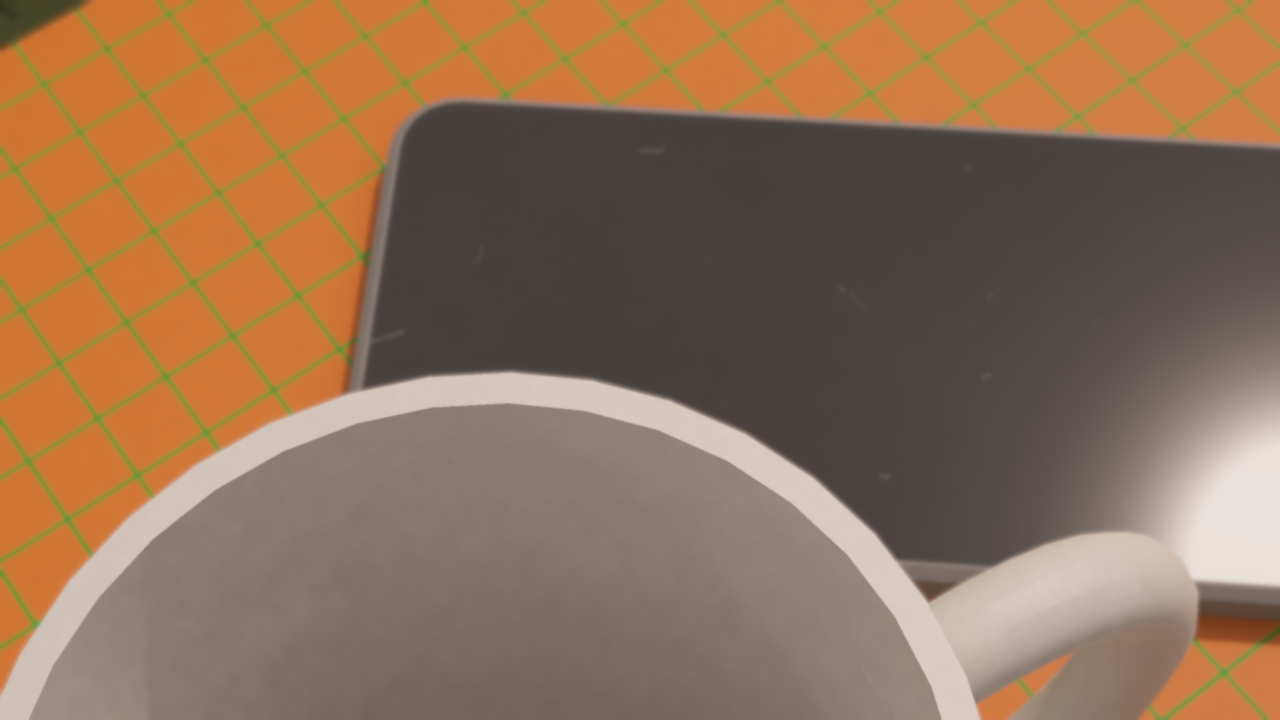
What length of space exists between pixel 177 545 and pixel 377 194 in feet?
0.463

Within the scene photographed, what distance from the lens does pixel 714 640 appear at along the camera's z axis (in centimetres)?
22.4

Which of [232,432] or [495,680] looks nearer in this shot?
[495,680]

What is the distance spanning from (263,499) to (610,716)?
78 mm

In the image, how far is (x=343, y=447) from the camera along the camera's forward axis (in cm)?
19.2

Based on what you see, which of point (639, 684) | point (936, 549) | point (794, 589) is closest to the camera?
point (794, 589)

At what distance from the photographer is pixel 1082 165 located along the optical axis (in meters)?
0.314

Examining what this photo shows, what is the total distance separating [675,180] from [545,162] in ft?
0.063

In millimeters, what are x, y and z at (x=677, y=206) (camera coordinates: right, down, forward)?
(5, -22, 312)

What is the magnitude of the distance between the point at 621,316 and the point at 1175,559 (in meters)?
0.112

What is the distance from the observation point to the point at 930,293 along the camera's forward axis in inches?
11.97

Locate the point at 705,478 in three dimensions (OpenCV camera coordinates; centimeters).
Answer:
(0.6, 1.0, 19.2)

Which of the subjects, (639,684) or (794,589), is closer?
(794,589)

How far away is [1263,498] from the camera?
288 millimetres

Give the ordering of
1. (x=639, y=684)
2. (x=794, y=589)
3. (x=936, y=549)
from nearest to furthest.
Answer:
1. (x=794, y=589)
2. (x=639, y=684)
3. (x=936, y=549)

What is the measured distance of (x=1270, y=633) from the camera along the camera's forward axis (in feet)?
0.945

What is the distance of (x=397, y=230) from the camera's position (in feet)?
1.018

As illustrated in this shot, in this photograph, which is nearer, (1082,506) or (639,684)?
(639,684)

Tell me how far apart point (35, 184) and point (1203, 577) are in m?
0.177

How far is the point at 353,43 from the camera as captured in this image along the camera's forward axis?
1.104ft

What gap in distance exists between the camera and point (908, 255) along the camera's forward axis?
1.008 ft

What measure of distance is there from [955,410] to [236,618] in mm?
122

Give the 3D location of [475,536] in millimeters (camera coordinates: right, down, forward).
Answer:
(-16, 17, 214)
